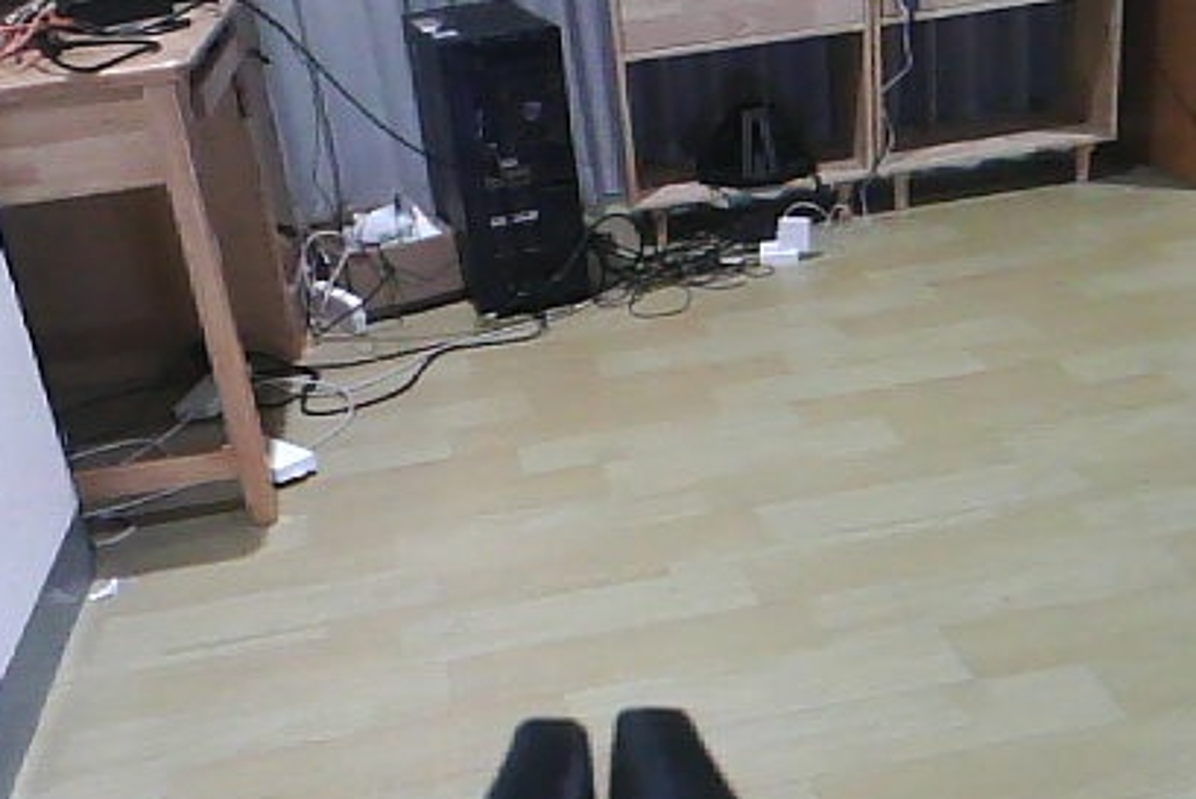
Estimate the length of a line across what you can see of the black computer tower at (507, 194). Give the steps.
Real size ≈ 66.1 cm
Edges: (477, 5), (527, 311)
Apparent size = √((527 - 477)² + (311 - 5)²) = 310 px
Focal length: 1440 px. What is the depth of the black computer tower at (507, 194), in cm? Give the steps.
Distance from the camera = focal length × real size / apparent size = 1440 × 66.1 / 310 = 307.0 cm
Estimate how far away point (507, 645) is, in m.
1.907
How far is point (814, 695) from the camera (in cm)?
172.0
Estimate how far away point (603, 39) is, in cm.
362.4
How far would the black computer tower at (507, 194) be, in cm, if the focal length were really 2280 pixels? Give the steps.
Distance from the camera = focal length × real size / apparent size = 2280 × 66.1 / 310 = 486.2 cm
